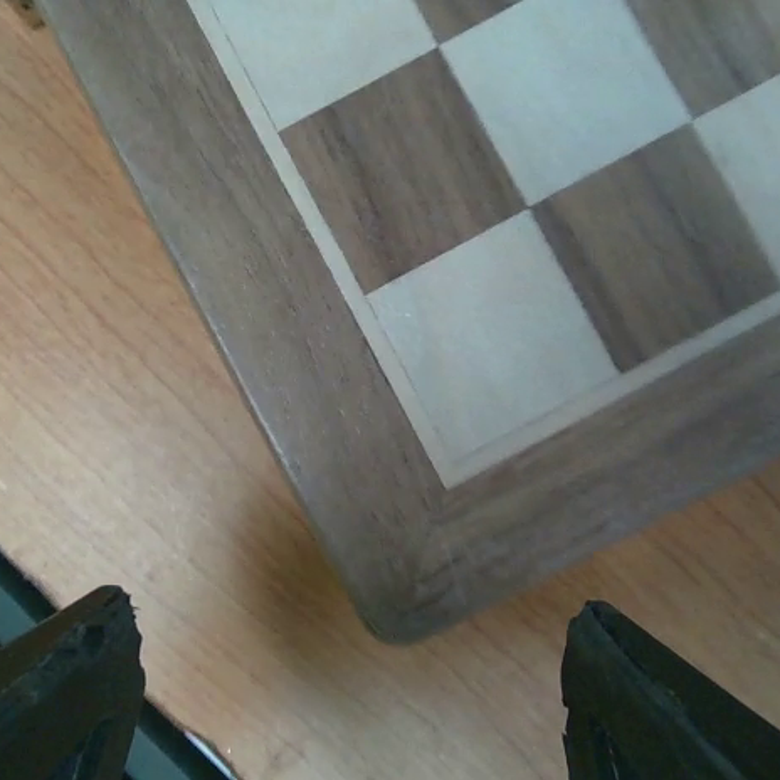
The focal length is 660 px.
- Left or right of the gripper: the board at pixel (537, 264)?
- right
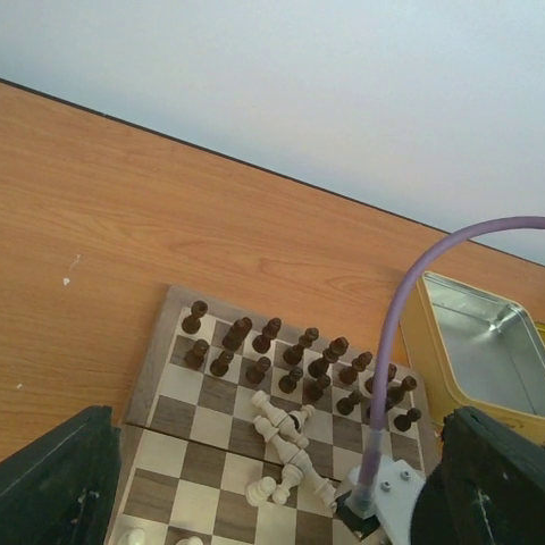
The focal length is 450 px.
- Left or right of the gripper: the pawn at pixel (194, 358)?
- left
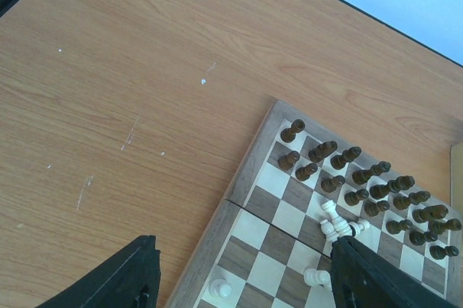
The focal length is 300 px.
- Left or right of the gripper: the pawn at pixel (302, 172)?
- right
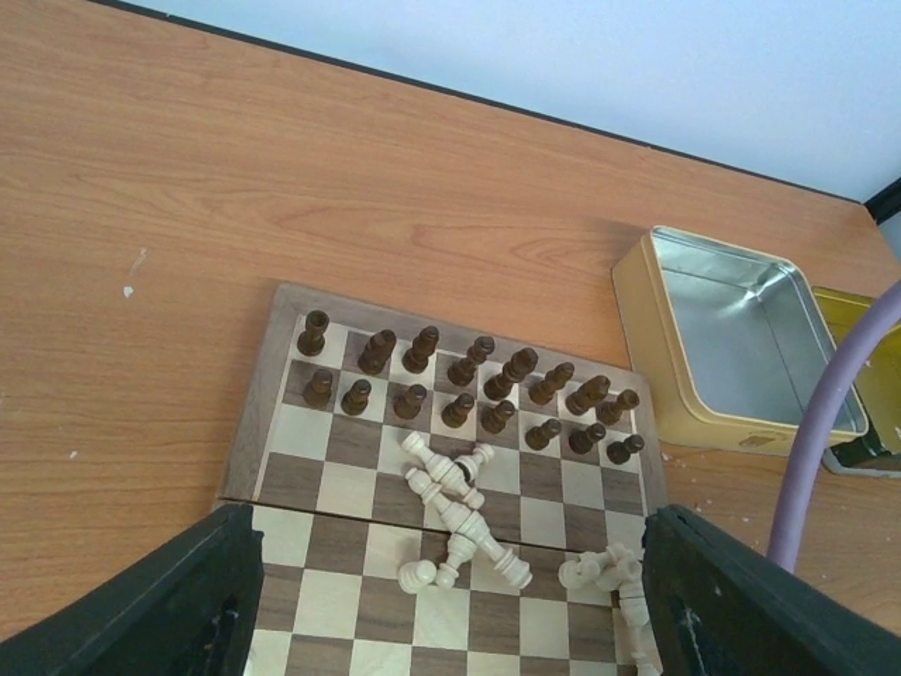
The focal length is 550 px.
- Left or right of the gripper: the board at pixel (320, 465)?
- left
